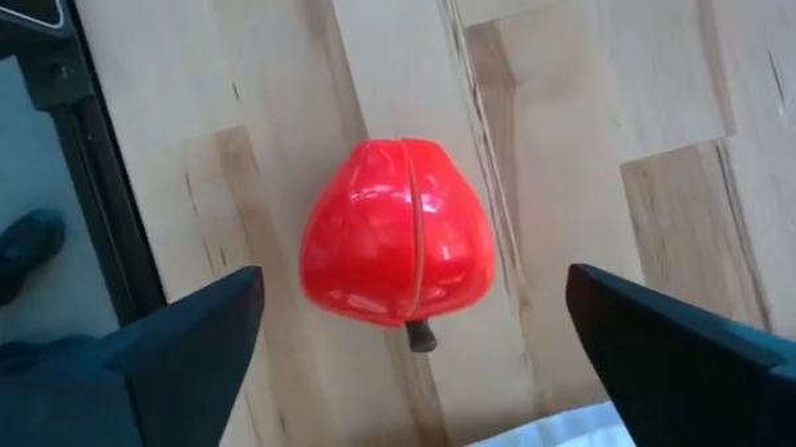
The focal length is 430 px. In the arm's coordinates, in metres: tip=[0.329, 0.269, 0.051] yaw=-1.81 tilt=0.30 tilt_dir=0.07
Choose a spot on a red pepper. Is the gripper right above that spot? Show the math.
Red pepper: pixel (397, 250)
Going straight down, the gripper lands at: (416, 273)
Offset right in the picture ~ -0.006 m
Offset up in the picture ~ 0.007 m
Picture right, in the arm's axes = (cos(yaw), sin(yaw)) = (cos(-1.81), sin(-1.81)) = (-0.237, -0.972)
Picture up, in the arm's axes = (-sin(yaw), cos(yaw)) = (0.972, -0.237)
Move = offset right * picture right + offset up * picture up = -0.006 * (-0.237, -0.972) + 0.007 * (0.972, -0.237) = (0.008, 0.004) m
Goal = tip + move = (0.329, 0.269) + (0.008, 0.004) = (0.337, 0.273) m
Distance to move = sqrt(0.008**2 + 0.004**2) = 0.009 m
Lined up (within 0.02 m)? 0.009 < 0.02, so yes
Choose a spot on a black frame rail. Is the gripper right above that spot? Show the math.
Black frame rail: pixel (100, 208)
Going straight down, the gripper lands at: (416, 273)
Offset right in the picture ~ -0.126 m
Offset up in the picture ~ 0.015 m
Picture right, in the arm's axes = (cos(yaw), sin(yaw)) = (cos(-1.81), sin(-1.81)) = (-0.237, -0.972)
Picture up, in the arm's axes = (-sin(yaw), cos(yaw)) = (0.972, -0.237)
Move = offset right * picture right + offset up * picture up = -0.126 * (-0.237, -0.972) + 0.015 * (0.972, -0.237) = (0.044, 0.119) m
Goal = tip + move = (0.329, 0.269) + (0.044, 0.119) = (0.373, 0.388) m
Distance to move = sqrt(0.044**2 + 0.119**2) = 0.127 m
Lined up (within 0.02 m)? 0.127 >= 0.02, so no
